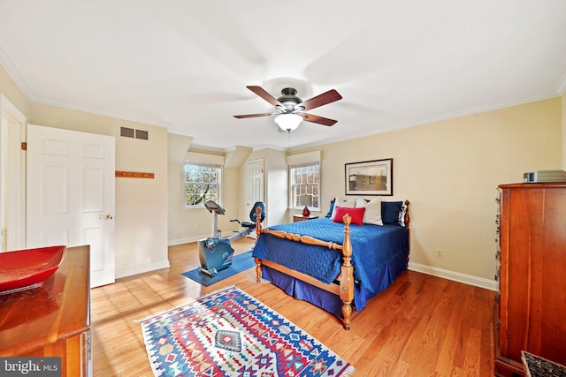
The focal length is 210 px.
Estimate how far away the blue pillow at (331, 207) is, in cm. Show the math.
Opposite edges: (334, 197), (327, 217)
True span: about 42.4 cm
Span in pixels = sqrt((334 - 327)^2 + (217 - 197)^2) = 21 px
Depth = focal length * true span / span in pixels = 210 * 42.4 / 21 = 424.0 cm
